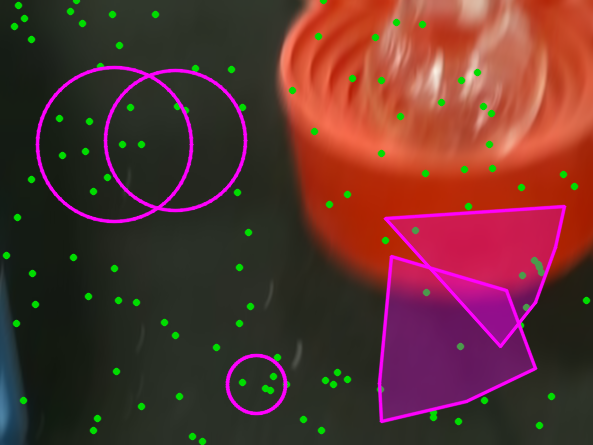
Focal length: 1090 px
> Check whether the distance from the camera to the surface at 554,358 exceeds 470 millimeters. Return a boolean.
False
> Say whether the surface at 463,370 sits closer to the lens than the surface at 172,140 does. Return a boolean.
True
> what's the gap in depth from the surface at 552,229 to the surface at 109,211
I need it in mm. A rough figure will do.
Around 48 millimeters
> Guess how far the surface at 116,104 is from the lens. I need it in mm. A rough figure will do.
Around 376 millimeters
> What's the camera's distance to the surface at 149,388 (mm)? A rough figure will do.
Around 292 millimeters
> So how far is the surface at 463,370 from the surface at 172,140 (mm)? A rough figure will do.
Around 130 millimeters
